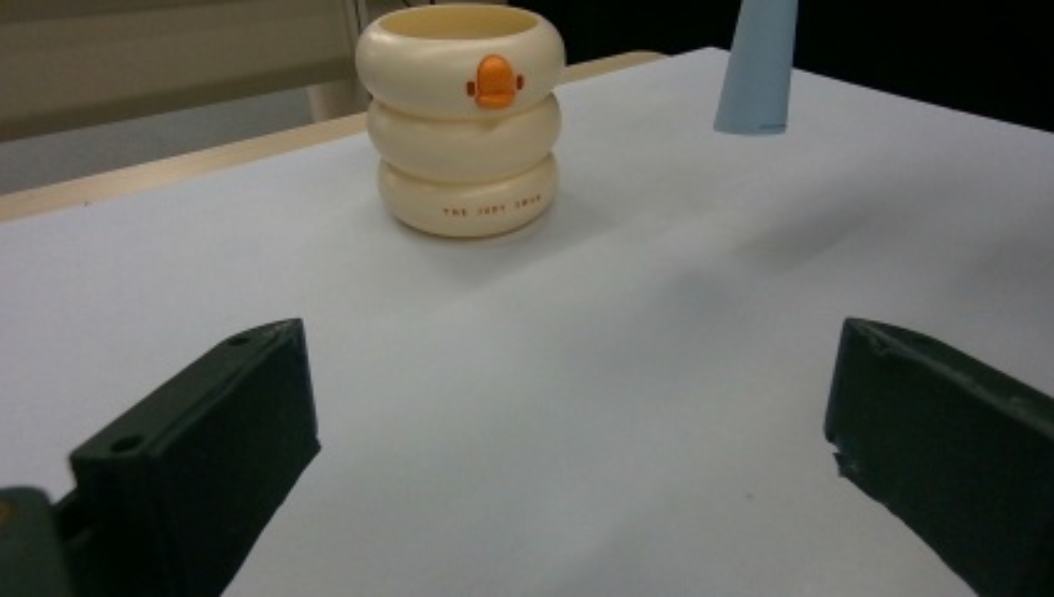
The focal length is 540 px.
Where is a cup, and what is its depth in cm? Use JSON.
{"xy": [458, 63], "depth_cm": 23.2}
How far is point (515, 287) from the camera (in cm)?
26.4
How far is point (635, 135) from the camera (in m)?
0.41
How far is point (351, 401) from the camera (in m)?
0.21
